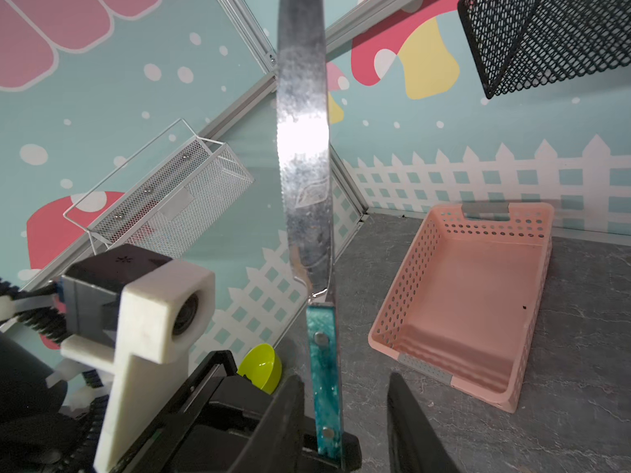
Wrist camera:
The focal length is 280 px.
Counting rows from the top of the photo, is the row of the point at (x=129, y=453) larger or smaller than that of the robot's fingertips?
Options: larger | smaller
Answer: larger
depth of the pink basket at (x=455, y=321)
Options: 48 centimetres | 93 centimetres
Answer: 48 centimetres
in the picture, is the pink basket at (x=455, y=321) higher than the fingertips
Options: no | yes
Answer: yes
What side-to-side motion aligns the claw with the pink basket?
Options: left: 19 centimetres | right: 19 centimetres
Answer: right: 19 centimetres
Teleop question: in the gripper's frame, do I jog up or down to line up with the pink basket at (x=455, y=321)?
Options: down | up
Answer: down
